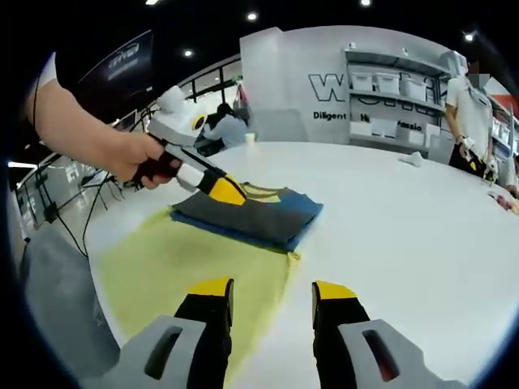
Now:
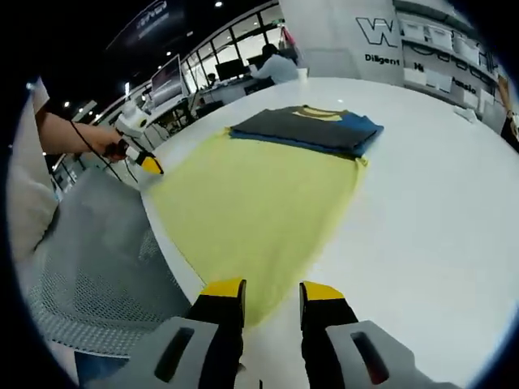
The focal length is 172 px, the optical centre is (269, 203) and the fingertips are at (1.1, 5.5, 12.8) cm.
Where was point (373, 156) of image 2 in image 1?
[308, 245]
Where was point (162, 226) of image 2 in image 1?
[109, 303]
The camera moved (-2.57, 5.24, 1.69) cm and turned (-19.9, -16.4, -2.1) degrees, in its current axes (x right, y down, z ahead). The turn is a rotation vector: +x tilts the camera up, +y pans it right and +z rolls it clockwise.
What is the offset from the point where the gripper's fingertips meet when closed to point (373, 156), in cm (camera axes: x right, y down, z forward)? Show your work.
Match in image 1: (308, 245)
Lens distortion: too large to triangulate
Depth ≈ 21.9 cm
Right of the camera ≈ 15.6 cm
Down from the camera ≈ -7.2 cm
From the fingertips = (right, down, depth) - fingertips = (15.6, -7.2, 21.9) - (1.1, 5.5, 12.8) = (14.5, -12.7, 9.1) cm
Between the fingers? no
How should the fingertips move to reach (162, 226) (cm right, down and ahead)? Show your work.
Match in image 1: (109, 303)
Lens distortion: too large to triangulate
Depth ≈ 22.5 cm
Right of the camera ≈ -16.4 cm
Down from the camera ≈ 3.5 cm
From the fingertips = (right, down, depth) - fingertips = (-16.4, 3.5, 22.5) - (1.1, 5.5, 12.8) = (-17.5, -2.0, 9.7) cm
Between the fingers? no
